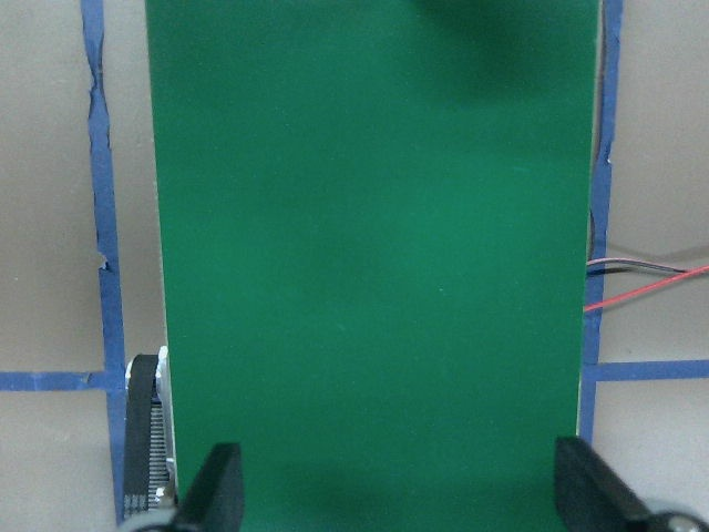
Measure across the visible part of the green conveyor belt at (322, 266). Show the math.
Real size ≈ 14.6 cm
Endpoints: (164, 266), (583, 266)
Size in pixels = 583 − 164 = 419 px
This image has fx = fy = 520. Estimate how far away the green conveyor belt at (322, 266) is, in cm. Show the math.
Depth = focal length × real size / size in pixels = 520 × 14.6 / 419 = 18.1 cm
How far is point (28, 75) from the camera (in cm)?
23.5
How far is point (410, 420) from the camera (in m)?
0.190
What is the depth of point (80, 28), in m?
0.233
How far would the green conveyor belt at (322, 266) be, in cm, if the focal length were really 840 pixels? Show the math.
Depth = focal length × real size / size in pixels = 840 × 14.6 / 419 = 29.3 cm
